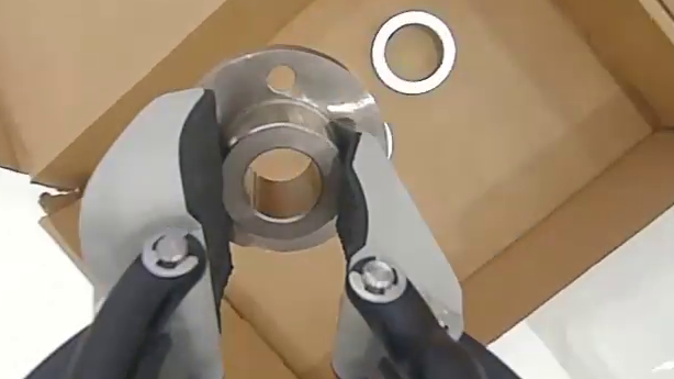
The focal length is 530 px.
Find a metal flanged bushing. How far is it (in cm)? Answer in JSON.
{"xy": [279, 102], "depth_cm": 13.0}
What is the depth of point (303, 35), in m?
0.337
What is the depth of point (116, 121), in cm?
30.6
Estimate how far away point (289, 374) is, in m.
0.349
